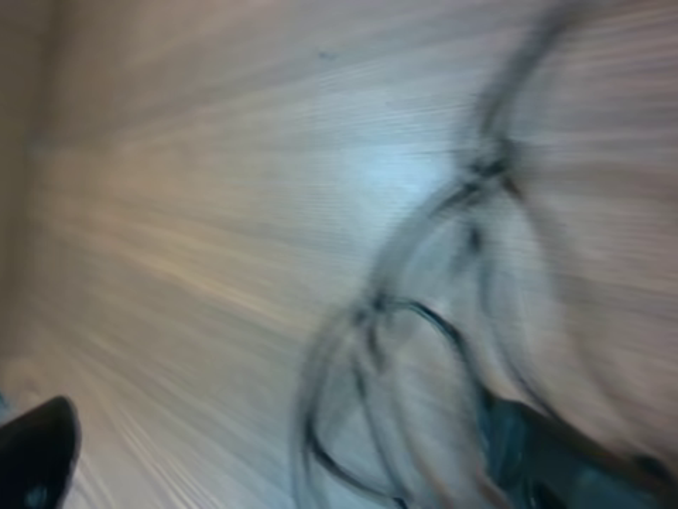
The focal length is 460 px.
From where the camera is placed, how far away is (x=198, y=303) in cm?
29.9

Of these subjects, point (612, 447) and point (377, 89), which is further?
point (377, 89)

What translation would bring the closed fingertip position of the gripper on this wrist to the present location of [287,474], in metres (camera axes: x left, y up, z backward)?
(0.017, -0.081, -0.144)

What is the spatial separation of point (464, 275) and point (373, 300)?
4.4cm

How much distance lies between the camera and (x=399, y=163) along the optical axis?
0.21 metres

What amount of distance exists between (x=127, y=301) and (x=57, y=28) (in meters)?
0.40

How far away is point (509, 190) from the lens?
18.0 centimetres

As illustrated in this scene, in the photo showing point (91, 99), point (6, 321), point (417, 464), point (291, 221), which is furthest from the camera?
point (6, 321)

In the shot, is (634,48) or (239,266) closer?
(634,48)

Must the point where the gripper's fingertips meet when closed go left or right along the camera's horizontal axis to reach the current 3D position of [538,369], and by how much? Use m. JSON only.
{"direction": "right", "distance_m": 0.080}

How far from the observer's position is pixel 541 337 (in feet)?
0.56

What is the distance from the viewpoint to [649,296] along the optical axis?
0.15m

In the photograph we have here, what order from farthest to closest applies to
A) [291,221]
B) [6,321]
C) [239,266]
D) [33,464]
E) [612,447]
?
[6,321] > [239,266] > [291,221] > [612,447] > [33,464]

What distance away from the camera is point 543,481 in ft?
0.28

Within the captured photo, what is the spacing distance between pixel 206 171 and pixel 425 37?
0.17m

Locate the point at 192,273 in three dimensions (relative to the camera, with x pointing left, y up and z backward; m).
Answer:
(0.100, -0.013, -0.305)

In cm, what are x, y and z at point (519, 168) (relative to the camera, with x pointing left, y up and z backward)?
(-6.7, 3.2, -17.8)

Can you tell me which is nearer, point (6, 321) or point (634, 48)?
point (634, 48)

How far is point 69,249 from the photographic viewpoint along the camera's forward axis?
0.45m

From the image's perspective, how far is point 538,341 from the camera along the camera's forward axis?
0.17 m

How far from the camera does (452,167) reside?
0.20 metres

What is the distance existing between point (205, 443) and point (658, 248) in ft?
0.84

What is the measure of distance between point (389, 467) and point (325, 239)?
4.28 inches

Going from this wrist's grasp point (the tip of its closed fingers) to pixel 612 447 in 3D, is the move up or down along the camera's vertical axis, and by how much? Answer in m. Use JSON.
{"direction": "down", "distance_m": 0.027}

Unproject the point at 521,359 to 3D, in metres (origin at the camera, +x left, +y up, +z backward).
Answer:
(-0.065, -0.038, -0.173)

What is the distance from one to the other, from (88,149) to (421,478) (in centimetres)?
42.6

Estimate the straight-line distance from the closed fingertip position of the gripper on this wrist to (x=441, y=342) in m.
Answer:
0.11
